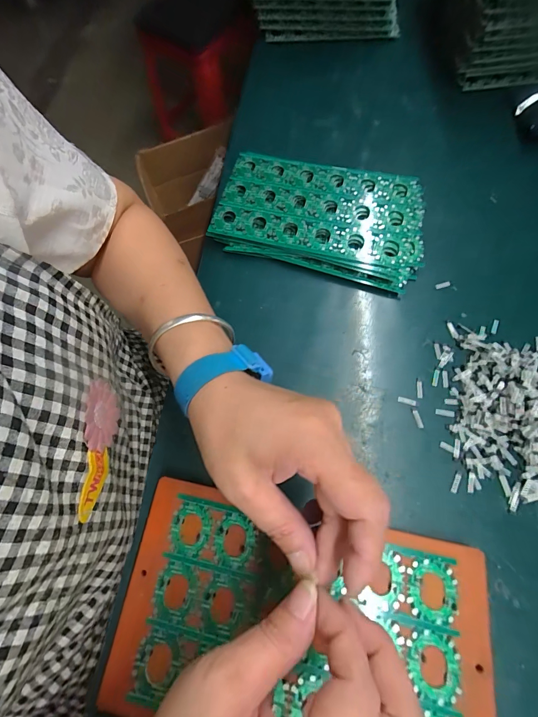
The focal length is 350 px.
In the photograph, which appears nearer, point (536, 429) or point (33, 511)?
point (33, 511)

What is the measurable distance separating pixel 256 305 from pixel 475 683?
1.008 ft

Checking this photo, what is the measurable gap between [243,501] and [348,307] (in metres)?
0.22

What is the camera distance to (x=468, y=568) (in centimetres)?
26.2

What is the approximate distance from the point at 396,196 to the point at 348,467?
31.9 centimetres

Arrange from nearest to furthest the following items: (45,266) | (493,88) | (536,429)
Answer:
(45,266) → (536,429) → (493,88)

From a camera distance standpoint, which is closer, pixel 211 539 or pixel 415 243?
pixel 211 539

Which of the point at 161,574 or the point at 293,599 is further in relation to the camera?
the point at 161,574

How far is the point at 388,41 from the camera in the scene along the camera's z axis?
51.5cm

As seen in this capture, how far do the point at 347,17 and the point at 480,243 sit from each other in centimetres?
41.9

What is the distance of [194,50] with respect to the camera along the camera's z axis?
1.10 metres

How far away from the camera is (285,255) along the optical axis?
355 millimetres

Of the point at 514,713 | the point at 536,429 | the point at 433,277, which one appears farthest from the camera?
the point at 433,277

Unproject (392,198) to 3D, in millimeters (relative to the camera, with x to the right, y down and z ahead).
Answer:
(132, -174, 367)

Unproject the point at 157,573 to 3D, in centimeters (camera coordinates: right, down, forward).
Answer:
(-8.2, 15.3, 26.0)

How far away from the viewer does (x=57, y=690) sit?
0.26m

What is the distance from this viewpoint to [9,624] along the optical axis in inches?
6.07

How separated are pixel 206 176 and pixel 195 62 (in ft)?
1.55

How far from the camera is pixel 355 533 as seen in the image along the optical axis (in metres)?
0.17

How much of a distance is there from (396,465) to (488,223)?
0.29 m

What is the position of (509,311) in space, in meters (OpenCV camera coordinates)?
(0.227, -0.048, 0.344)

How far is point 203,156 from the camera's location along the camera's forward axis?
41.46 inches

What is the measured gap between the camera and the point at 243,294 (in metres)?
0.35
